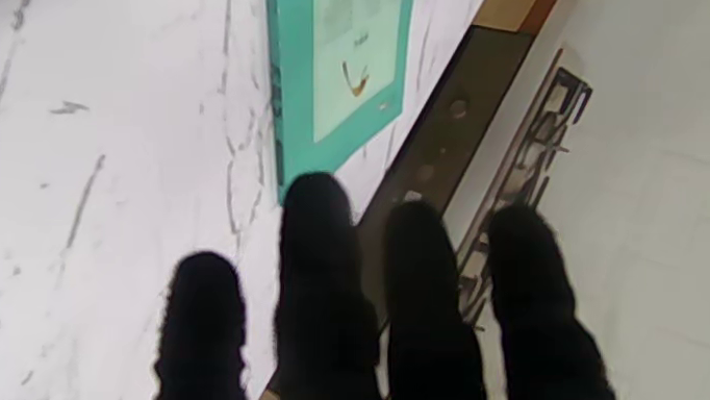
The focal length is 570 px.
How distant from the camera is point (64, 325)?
0.241 m

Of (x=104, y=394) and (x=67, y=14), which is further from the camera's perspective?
(x=104, y=394)

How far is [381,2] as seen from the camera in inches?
16.59

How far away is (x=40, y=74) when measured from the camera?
197 mm

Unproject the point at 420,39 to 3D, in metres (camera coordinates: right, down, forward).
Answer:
(0.061, -0.148, 0.533)

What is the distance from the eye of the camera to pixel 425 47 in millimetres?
556

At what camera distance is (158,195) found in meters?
0.272

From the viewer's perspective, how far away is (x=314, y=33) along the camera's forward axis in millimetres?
342

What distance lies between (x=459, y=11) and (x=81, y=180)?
48.8 cm

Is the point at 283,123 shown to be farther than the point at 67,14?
Yes

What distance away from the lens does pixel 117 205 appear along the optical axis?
24.8 centimetres

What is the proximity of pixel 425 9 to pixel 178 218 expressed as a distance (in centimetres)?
32.6

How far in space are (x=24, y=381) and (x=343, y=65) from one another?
0.868ft

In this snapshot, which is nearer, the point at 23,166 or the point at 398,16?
the point at 23,166

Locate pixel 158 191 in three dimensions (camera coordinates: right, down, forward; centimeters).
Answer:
(-9.1, -0.4, 27.1)

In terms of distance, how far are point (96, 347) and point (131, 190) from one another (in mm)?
77

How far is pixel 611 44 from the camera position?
0.795 m
